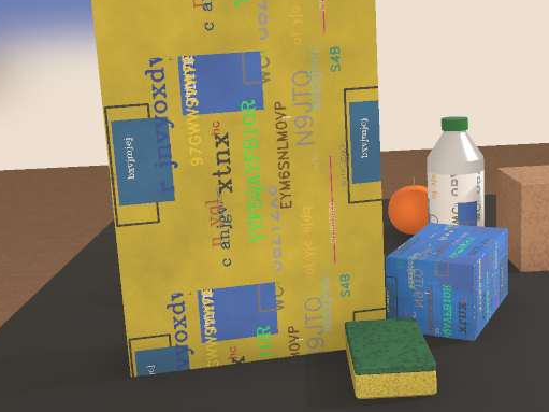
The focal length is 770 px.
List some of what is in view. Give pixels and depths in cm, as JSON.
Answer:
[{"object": "sponge", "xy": [389, 358], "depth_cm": 55.7}, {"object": "bottle", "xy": [456, 176], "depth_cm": 86.5}]

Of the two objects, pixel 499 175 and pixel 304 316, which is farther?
pixel 499 175

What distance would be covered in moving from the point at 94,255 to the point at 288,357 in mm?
407

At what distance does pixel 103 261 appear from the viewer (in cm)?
92.7

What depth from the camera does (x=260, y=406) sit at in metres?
0.552

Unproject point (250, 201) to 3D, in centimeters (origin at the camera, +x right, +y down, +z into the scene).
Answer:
(-1.8, -0.3, 59.7)

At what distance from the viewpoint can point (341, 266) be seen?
2.036 ft

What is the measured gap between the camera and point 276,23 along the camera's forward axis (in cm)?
57.1

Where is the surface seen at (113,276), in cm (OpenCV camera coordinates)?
(-18.0, 7.9, 86.7)

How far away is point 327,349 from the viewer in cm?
63.4

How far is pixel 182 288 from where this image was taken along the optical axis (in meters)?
0.602

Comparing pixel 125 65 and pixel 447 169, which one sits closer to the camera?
pixel 125 65

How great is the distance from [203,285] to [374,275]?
5.43 inches

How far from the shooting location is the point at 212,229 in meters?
0.596

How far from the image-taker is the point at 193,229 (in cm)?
59.4

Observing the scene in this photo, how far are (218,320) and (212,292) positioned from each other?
0.078ft
